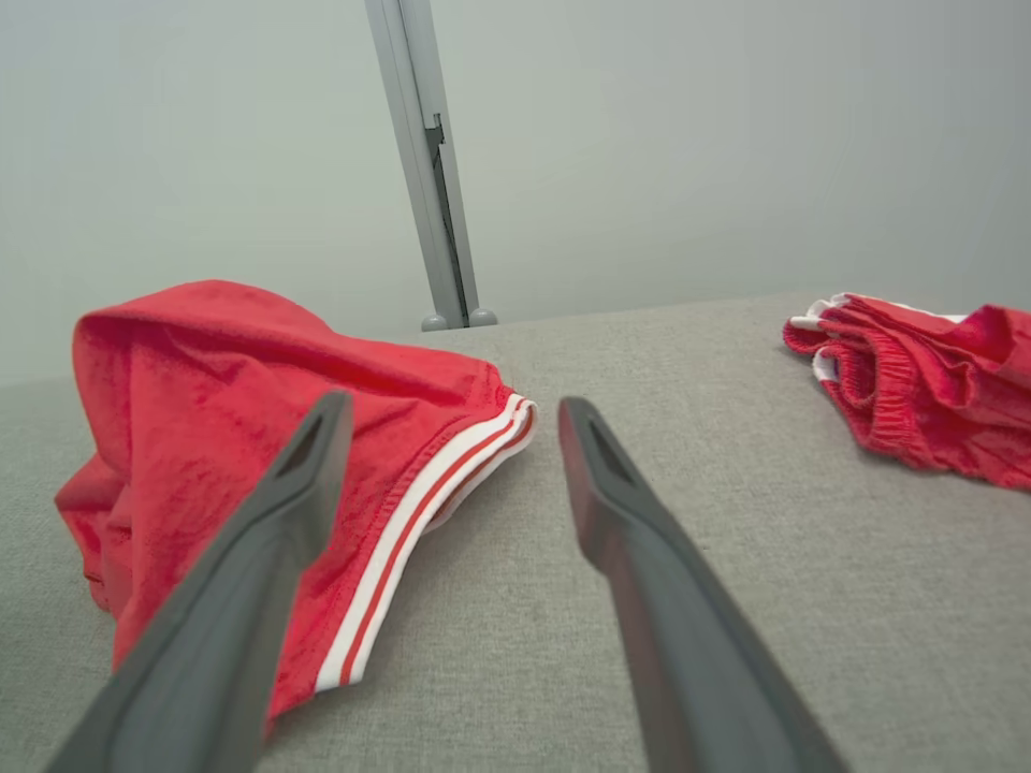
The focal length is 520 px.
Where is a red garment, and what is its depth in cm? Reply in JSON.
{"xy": [978, 388], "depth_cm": 21.2}
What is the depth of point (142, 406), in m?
0.19
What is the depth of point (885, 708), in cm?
16.3
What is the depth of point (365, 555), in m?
0.20
